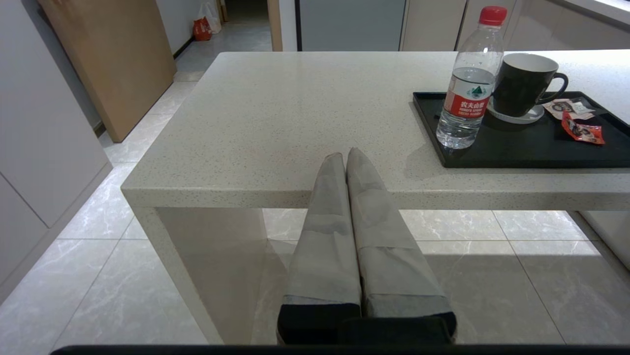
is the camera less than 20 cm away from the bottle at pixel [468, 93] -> No
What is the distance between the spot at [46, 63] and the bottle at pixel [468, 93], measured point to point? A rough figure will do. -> Just about 180 cm.
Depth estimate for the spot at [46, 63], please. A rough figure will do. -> Approximately 145 cm.
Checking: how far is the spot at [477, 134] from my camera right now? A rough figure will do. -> I'd say 58 cm.
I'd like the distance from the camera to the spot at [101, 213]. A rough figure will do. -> Somewhere near 162 cm.
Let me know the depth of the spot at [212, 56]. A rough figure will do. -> The camera is 351 cm from the spot at [212, 56].
